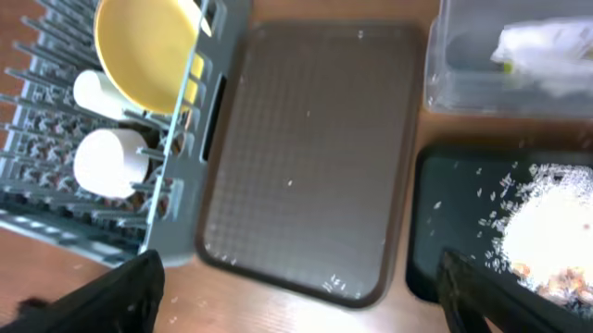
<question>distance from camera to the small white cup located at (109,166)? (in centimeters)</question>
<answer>45.1</answer>
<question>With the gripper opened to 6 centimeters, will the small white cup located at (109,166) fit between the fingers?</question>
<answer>no</answer>
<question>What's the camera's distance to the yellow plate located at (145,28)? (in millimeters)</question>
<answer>410</answer>
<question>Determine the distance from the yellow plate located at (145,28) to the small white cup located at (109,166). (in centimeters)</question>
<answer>20.8</answer>
